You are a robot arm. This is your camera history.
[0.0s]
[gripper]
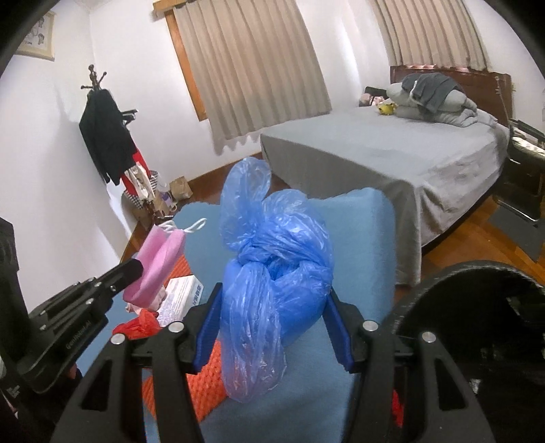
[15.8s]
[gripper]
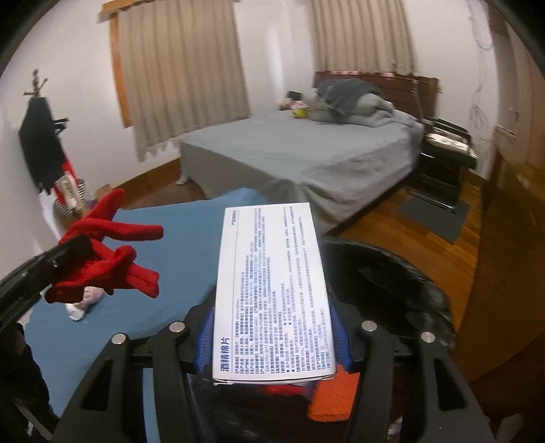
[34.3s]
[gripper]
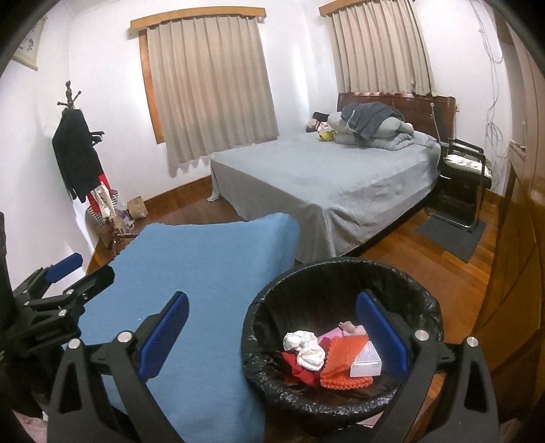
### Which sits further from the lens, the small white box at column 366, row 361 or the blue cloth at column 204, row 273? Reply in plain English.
The more distant is the blue cloth.

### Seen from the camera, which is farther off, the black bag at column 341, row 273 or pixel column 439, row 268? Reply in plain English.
The farther one is pixel column 439, row 268.

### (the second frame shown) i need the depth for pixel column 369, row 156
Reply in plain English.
I'd estimate 100 cm.

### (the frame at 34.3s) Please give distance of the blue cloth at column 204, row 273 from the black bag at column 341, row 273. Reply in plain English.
Close to 32 cm.

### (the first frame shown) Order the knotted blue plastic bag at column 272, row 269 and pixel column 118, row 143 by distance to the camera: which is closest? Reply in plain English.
The knotted blue plastic bag at column 272, row 269 is in front.

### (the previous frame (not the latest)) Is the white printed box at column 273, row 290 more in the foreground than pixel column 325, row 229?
yes

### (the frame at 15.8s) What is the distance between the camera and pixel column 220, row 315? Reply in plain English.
I'd say 10 cm.

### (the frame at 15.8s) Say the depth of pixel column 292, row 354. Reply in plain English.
Around 8 cm.

